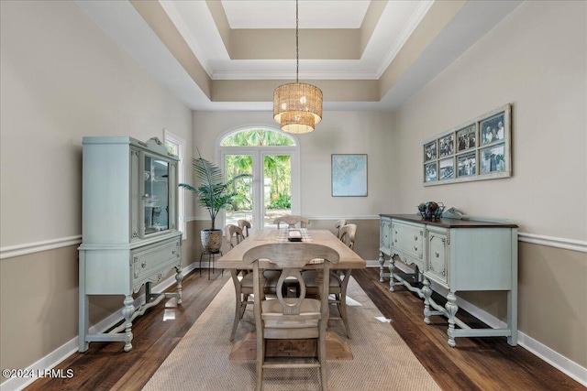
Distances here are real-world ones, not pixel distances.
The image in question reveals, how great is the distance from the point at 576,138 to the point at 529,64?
73cm

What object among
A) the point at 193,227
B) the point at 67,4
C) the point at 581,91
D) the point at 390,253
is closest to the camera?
the point at 581,91

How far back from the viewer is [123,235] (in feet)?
7.31

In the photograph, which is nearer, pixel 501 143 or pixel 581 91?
pixel 581 91

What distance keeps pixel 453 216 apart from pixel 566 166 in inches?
47.1

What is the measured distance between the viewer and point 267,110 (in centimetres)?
495

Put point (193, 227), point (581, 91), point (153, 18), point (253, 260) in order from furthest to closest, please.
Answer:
point (193, 227) → point (153, 18) → point (581, 91) → point (253, 260)

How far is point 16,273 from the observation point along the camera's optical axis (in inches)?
70.6

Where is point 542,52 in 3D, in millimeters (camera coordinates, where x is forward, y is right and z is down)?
(2094, 1857, -1067)

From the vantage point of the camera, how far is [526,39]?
2236 mm

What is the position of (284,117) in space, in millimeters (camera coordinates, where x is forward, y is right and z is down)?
(2977, -92, -826)

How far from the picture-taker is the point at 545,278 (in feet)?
6.89

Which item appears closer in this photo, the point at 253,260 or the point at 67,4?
the point at 253,260

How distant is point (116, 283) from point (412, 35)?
391cm

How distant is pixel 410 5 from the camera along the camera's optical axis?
9.86 ft

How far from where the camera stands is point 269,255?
1.54 meters

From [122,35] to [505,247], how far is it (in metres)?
3.89

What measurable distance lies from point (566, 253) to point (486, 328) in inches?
41.1

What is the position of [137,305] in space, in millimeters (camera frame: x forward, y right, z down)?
(3135, -1746, 1229)

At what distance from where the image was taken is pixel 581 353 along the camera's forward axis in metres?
1.85

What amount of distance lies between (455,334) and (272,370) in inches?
59.3

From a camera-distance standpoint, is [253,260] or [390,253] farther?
[390,253]

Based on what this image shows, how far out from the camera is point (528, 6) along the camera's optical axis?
219 cm
